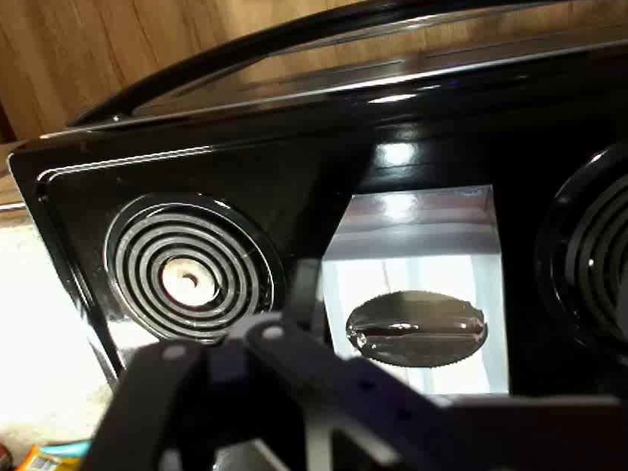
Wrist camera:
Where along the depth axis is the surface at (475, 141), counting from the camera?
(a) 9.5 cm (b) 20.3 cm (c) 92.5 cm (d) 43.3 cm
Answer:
d
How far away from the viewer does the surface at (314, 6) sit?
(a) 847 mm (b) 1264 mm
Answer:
b
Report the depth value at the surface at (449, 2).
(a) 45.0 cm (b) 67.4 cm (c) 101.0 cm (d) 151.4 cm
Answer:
a
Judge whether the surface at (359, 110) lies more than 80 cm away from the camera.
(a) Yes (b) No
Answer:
b
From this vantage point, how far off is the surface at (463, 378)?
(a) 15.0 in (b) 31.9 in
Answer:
a
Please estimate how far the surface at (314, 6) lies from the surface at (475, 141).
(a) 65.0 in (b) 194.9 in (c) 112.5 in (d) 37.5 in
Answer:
d
